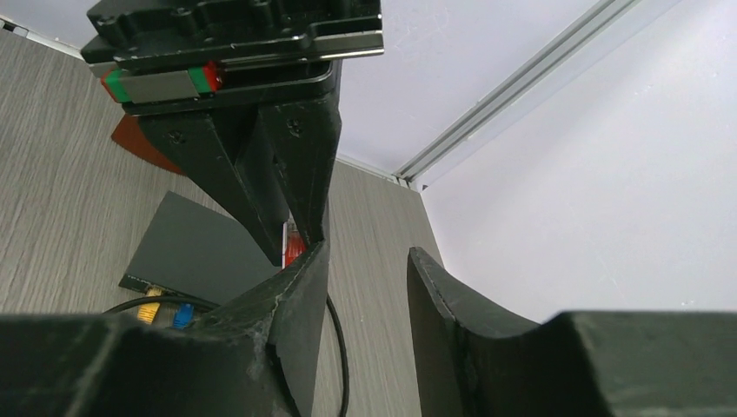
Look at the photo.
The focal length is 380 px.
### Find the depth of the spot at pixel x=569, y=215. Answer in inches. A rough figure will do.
I'd say 23 in.

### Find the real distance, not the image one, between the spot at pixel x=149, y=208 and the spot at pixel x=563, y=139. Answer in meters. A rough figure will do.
Around 0.60 m.

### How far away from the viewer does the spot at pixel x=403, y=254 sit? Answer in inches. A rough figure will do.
Maybe 25 in.

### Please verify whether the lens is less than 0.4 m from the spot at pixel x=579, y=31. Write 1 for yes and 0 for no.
0

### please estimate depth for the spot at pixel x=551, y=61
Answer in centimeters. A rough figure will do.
I'd say 62 cm.

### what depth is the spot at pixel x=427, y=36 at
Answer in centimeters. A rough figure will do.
Approximately 57 cm.

